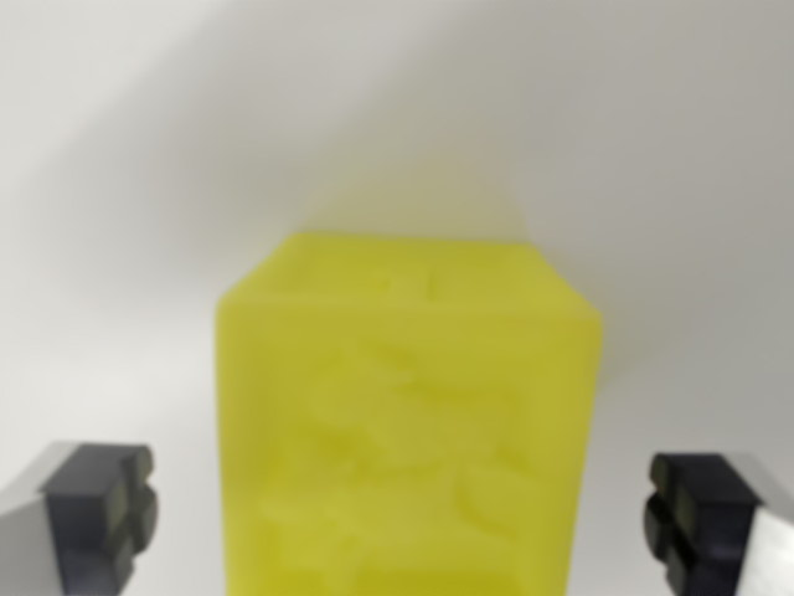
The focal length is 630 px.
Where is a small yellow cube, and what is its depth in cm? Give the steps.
Pixel: (406, 379)
Edges: (220, 414), (589, 414)
Apparent span = 589 − 220 = 369 px
True span ≈ 5.5 cm
Depth = focal length × true span ÷ apparent span = 630 × 5.5 ÷ 369 = 9.4 cm
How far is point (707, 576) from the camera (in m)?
0.091
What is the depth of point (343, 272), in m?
0.108
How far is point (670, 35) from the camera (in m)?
0.125
